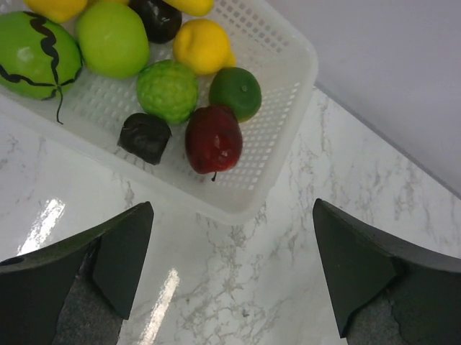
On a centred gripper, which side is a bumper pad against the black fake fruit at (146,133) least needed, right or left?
right

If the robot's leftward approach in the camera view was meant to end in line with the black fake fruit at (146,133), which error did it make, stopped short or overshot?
stopped short

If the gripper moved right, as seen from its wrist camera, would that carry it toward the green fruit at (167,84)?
no

